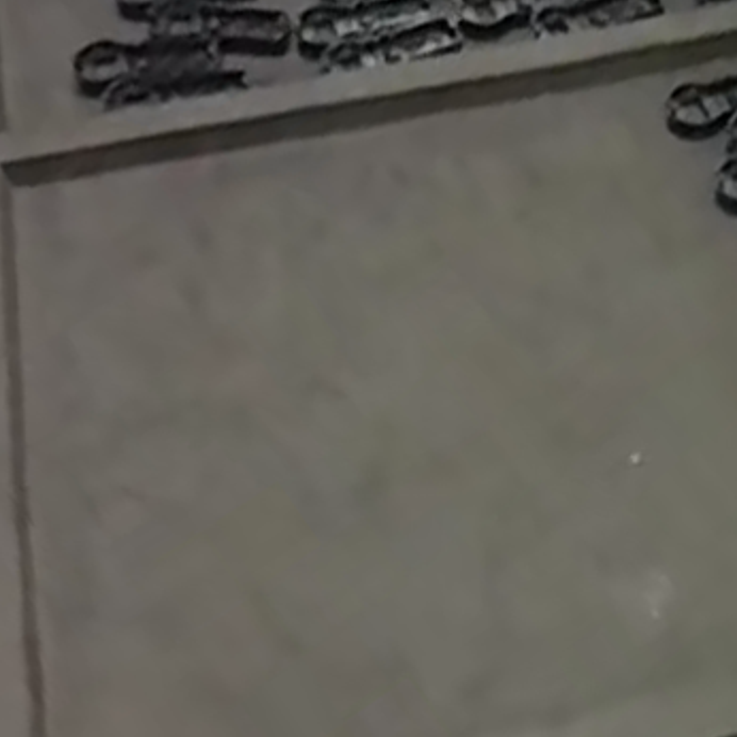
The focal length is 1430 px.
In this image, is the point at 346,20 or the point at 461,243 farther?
the point at 346,20

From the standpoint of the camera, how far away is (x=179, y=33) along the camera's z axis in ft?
1.911

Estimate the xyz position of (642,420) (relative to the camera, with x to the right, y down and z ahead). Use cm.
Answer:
(9.1, 1.7, 46.7)

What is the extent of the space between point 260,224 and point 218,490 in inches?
4.37

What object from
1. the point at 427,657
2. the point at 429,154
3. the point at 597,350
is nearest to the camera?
the point at 427,657

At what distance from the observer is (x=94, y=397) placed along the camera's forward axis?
48.8 centimetres

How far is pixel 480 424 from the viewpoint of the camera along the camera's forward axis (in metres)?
0.481

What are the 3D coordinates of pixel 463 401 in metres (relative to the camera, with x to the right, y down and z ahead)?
(0.032, 0.011, 0.486)

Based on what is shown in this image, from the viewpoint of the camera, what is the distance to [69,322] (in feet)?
1.672

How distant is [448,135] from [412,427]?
0.416ft

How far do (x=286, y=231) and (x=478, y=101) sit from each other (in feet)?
0.299

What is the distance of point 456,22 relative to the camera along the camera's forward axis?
1.889ft

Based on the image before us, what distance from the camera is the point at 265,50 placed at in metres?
0.573

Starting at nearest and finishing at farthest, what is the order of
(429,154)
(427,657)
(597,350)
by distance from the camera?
(427,657)
(597,350)
(429,154)

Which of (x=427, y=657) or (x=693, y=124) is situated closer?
(x=427, y=657)

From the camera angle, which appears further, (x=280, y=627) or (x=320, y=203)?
(x=320, y=203)

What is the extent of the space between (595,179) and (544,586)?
0.169 m

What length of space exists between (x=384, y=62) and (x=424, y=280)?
0.099 m

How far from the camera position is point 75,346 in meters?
0.499

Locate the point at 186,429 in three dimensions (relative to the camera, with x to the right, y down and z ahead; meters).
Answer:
(-0.059, 0.020, 0.482)

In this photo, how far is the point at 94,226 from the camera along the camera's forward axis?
1.748 ft

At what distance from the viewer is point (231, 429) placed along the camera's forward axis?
0.482 metres

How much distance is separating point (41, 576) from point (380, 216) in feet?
0.587
